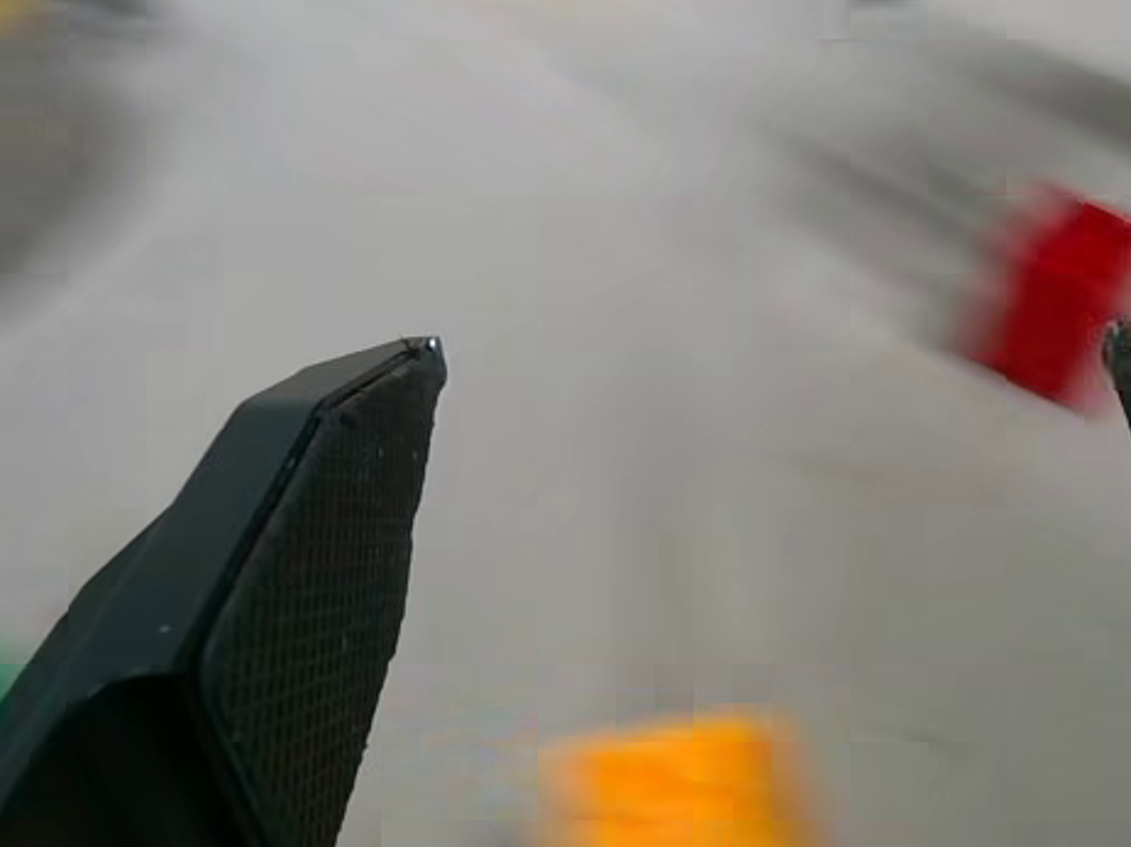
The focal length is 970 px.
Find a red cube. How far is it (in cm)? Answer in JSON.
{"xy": [1063, 291], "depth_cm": 22.4}
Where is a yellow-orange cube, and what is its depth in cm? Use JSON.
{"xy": [672, 811], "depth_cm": 12.8}
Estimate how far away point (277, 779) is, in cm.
6.3
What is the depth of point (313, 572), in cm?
6.8
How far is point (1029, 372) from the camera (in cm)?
24.1
